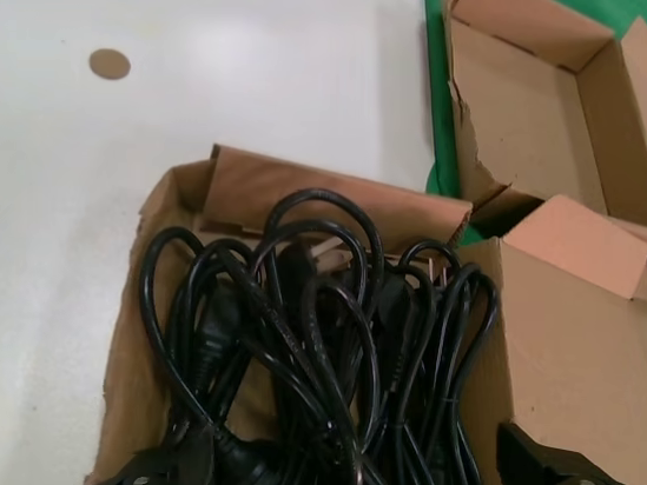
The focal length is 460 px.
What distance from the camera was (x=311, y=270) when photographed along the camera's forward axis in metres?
0.265

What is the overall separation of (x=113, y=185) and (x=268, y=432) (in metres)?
0.177

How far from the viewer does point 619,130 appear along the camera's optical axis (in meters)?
0.455

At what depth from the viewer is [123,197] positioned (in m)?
0.287

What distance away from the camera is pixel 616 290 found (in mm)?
392

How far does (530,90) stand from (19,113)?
452mm

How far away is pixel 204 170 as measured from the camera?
0.852ft

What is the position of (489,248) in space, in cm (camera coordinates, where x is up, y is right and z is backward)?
(-0.5, 11.6, -32.3)

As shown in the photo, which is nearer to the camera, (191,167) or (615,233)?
(191,167)

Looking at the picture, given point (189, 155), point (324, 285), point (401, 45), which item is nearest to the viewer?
point (324, 285)

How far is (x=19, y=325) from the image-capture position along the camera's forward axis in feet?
0.783

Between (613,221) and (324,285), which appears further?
(613,221)

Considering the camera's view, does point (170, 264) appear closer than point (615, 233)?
Yes

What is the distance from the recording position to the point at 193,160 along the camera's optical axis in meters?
0.315

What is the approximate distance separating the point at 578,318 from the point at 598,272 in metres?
0.049

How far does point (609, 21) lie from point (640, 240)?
1.229 feet

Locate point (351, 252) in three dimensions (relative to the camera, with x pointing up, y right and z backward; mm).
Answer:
(-6, 16, -261)

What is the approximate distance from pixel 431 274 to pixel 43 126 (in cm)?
26.9

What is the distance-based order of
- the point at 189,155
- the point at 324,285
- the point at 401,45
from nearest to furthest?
the point at 324,285
the point at 189,155
the point at 401,45

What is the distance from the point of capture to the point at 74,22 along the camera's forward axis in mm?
324

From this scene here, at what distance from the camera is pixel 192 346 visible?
9.60 inches

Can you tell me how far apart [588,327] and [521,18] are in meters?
0.312

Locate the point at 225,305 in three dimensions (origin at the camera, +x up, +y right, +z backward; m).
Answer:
(-0.034, -0.053, -0.251)
